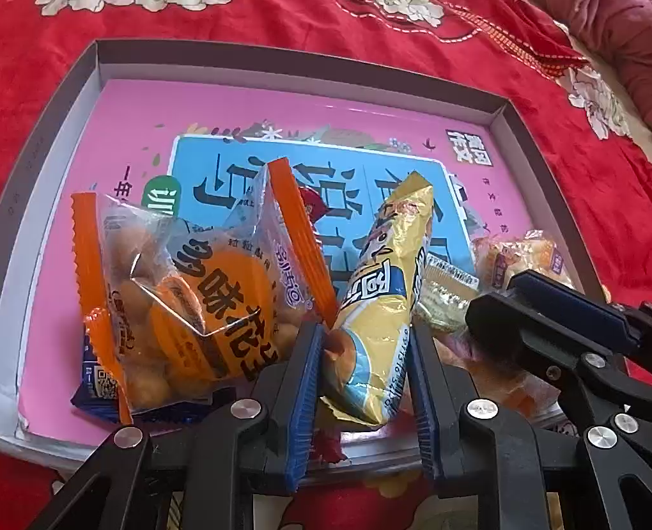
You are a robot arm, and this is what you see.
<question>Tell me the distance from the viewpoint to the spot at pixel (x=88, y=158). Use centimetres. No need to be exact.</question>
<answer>18 cm</answer>
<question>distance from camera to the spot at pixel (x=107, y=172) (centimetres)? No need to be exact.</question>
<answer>18 cm</answer>
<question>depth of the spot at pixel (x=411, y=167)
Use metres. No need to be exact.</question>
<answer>0.24 m</answer>
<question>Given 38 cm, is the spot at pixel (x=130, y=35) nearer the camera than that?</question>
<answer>Yes</answer>
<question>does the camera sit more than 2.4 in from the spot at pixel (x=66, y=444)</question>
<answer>Yes</answer>
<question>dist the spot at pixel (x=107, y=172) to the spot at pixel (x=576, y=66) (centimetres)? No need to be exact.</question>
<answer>48 cm</answer>
